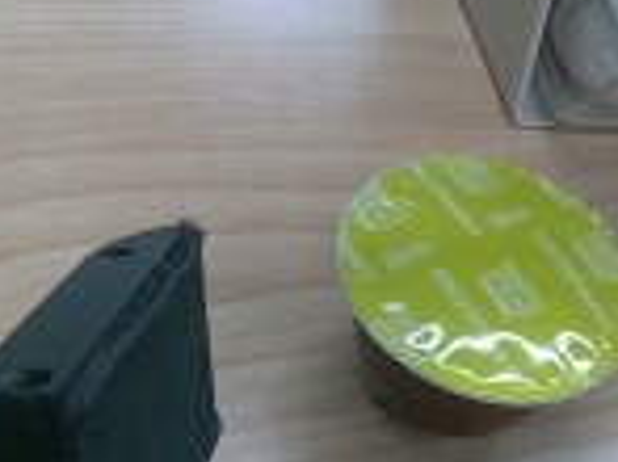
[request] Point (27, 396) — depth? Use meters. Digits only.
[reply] 0.072
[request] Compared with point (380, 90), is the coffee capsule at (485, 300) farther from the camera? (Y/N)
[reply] N
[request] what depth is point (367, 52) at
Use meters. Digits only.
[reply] 0.245
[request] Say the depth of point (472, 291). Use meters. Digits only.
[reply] 0.147
